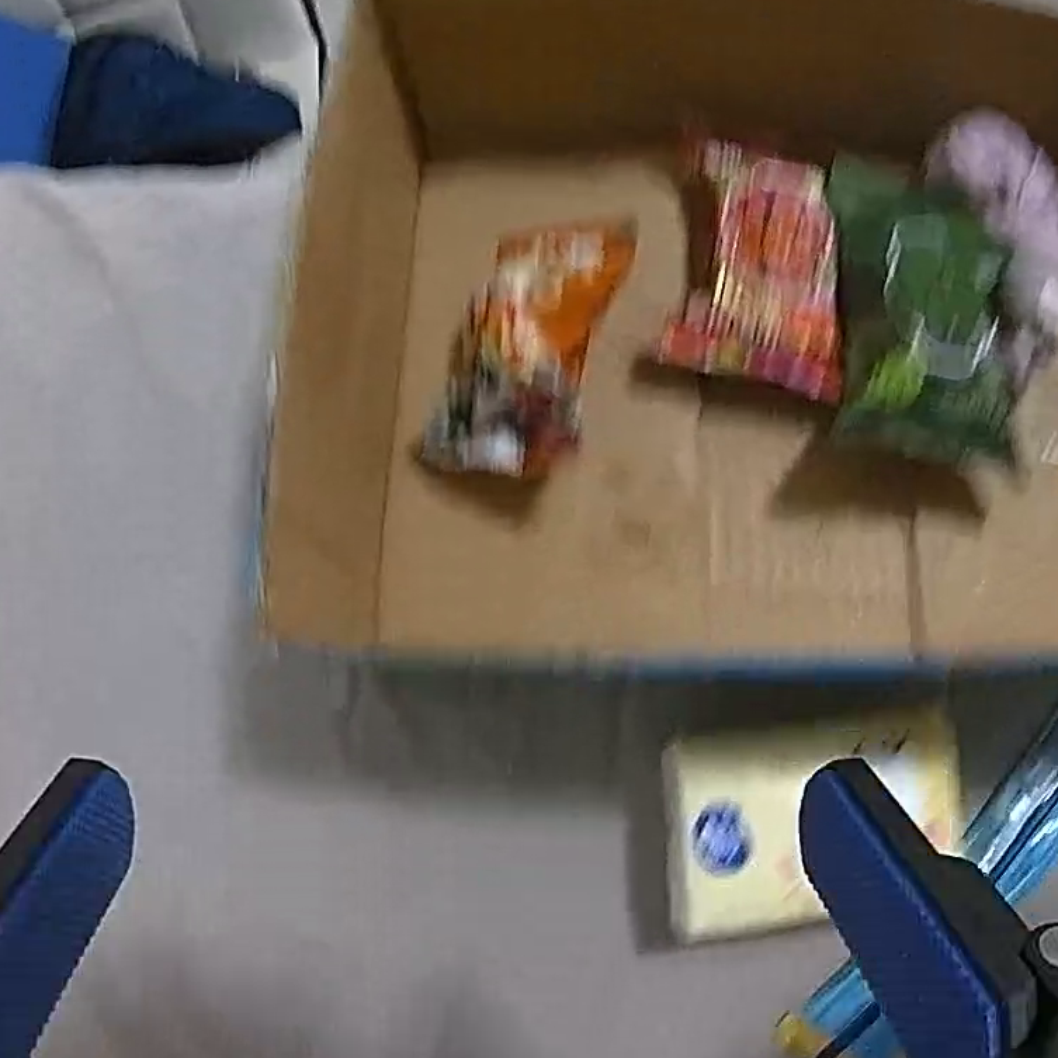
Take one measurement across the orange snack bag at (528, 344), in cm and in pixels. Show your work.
True span: about 9.5 cm
Endpoints: (487, 477), (566, 226)
Span in pixels = sqrt((566 - 487)^2 + (477 - 226)^2) = 263 px
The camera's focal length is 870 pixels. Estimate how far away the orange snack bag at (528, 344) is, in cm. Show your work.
Distance = focal length * true span / span in pixels = 870 * 9.5 / 263 = 31.4 cm
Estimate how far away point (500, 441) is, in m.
0.296
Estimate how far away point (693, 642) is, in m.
0.290
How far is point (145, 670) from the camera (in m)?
0.319
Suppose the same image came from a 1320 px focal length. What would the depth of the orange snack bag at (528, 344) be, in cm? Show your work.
Distance = focal length * true span / span in pixels = 1320 * 9.5 / 263 = 47.7 cm
